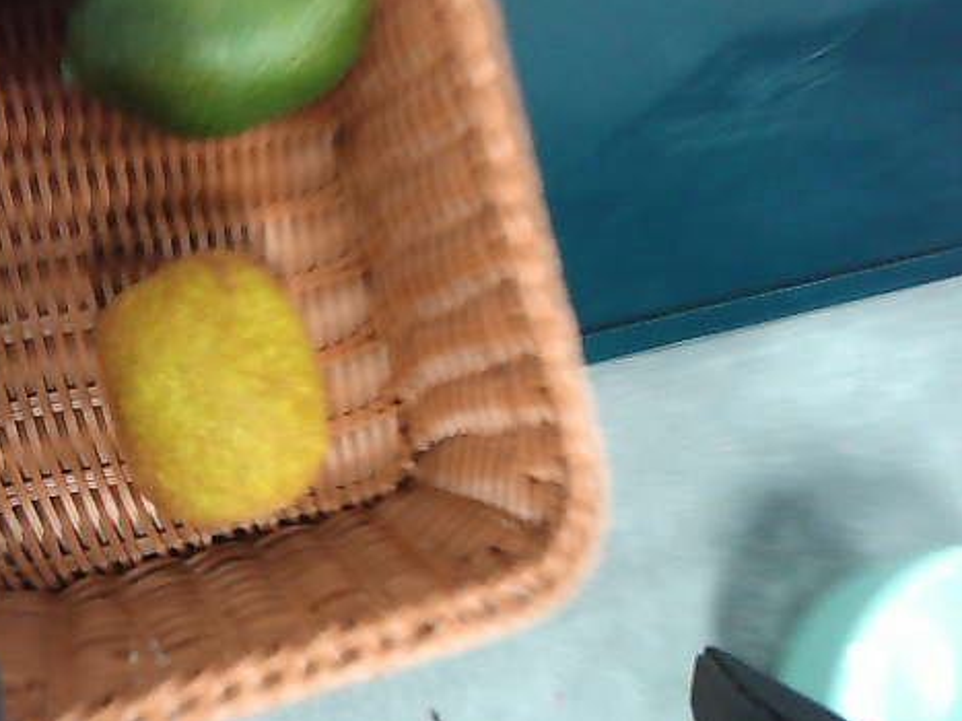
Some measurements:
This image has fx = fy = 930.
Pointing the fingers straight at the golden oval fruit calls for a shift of 0.034 metres left and 0.006 metres up.
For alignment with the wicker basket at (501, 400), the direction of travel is right.
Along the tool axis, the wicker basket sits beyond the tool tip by 0.137 metres.
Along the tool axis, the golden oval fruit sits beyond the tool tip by 0.113 metres.
